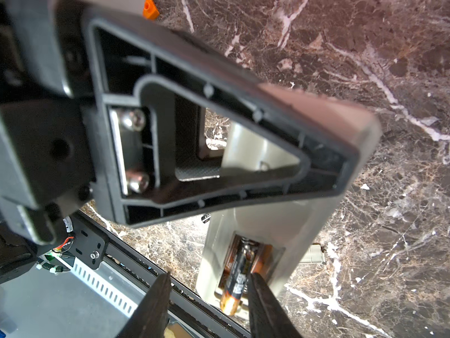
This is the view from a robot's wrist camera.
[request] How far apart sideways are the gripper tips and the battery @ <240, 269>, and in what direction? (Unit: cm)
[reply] right by 2 centimetres
